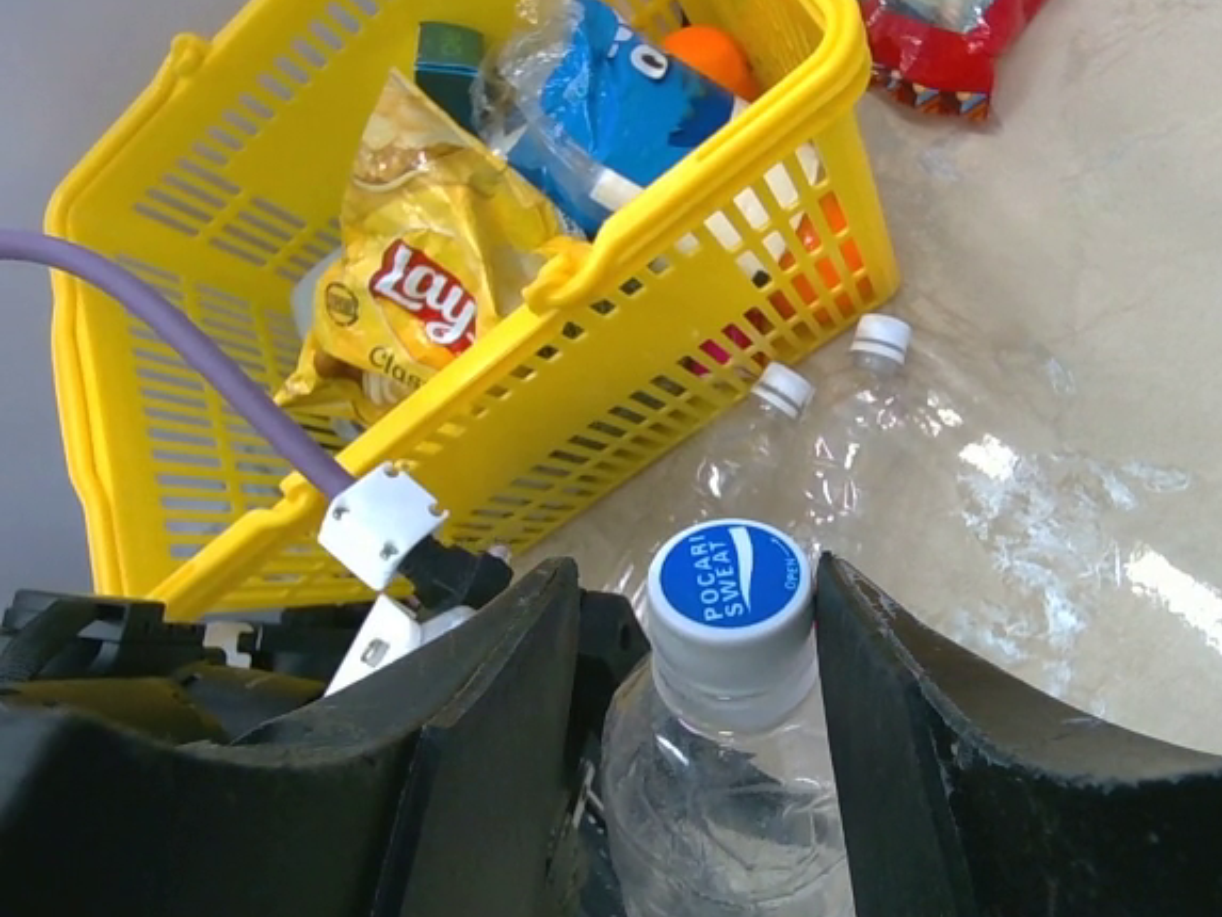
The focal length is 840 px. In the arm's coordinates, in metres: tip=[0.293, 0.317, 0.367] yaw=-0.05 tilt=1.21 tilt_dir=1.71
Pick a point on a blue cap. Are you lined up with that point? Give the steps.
Blue cap: at (734, 583)
Spot straight below the gripper: (693, 572)
Error right in the image: about 0.007 m
Error up in the image: about -0.003 m
Image right, in the arm's axes = (cos(yaw), sin(yaw)) = (cos(-0.05), sin(-0.05)) = (0.999, -0.050)
Image up, in the arm's axes = (-sin(yaw), cos(yaw)) = (0.050, 0.999)
Move = error right * image right + error up * image up = 0.007 * (0.999, -0.050) + (-0.003) * (0.050, 0.999) = (0.007, -0.003) m
New position = tip + move = (0.293, 0.317) + (0.007, -0.003) = (0.300, 0.314) m
Distance to move = sqrt(0.007^2 + (-0.003)^2) = 0.008 m
Lined up (within 0.02 m)? 0.008 < 0.02, so yes
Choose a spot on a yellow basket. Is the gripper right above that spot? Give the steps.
Yellow basket: at (640, 374)
Spot straight below the gripper: (693, 572)
Error right in the image: about -0.143 m
Error up in the image: about 0.148 m
Image right, in the arm's axes = (cos(yaw), sin(yaw)) = (cos(-0.05), sin(-0.05)) = (0.999, -0.050)
Image up, in the arm's axes = (-sin(yaw), cos(yaw)) = (0.050, 0.999)
Move = error right * image right + error up * image up = -0.143 * (0.999, -0.050) + 0.148 * (0.050, 0.999) = (-0.135, 0.155) m
New position = tip + move = (0.293, 0.317) + (-0.135, 0.155) = (0.158, 0.472) m
Distance to move = sqrt((-0.135)^2 + 0.155^2) = 0.206 m
Lined up (within 0.02 m)? 0.206 >= 0.02, so no
